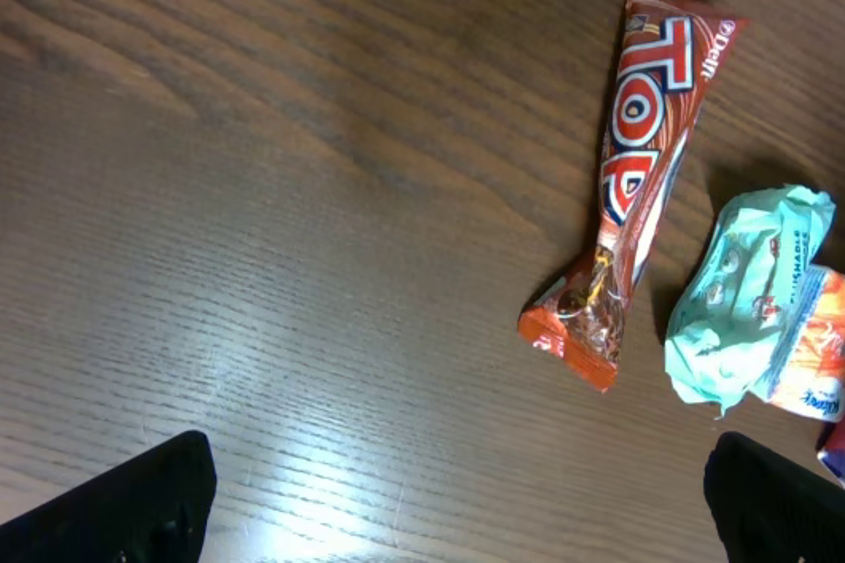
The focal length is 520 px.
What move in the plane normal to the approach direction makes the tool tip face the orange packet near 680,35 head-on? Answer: Right 9.3cm and up 6.9cm
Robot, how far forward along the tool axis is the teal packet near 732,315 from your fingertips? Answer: 14.2cm
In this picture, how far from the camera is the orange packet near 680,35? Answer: 21.5cm
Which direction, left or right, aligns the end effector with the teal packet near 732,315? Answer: Right
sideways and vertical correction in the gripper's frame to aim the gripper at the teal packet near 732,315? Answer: Right 13.1cm and down 5.2cm
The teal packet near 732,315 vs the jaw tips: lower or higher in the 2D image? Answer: Higher
